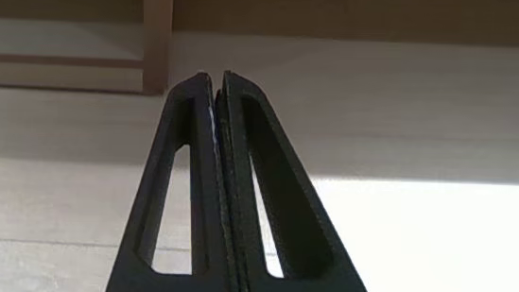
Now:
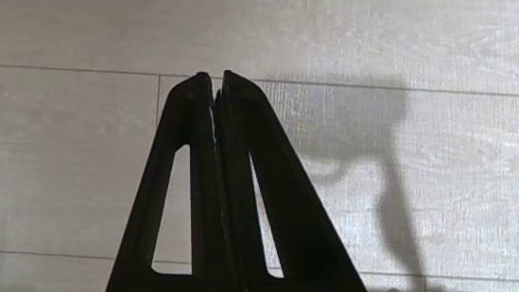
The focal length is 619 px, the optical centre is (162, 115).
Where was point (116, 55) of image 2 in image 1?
[116, 232]
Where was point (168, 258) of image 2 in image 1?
out of view
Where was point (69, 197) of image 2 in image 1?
out of view
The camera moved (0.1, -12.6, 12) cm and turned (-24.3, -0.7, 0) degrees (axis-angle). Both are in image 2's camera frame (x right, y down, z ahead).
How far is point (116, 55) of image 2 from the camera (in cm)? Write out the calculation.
In image 1: (116, 232)
Lens distortion: small
Without the rotation = (116, 232) rotated by (24.3, 0.7, 0) degrees = (123, -35)
Shift in y = -35 - 55 = -90 px
Pixels from centre = -35 - 115 = -150 px
Depth = (focal length * move down - pixels from centre * move ahead) / shift = (619 * (-12.6) - (-150) * 12) / (-90) = (-7799.4 - (-1800)) / (-90) = -5999.4 / (-90) = 66.7 cm
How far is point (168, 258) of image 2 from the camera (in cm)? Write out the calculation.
In image 1: out of view, so can't triangulate
Depth: about 61.4 cm
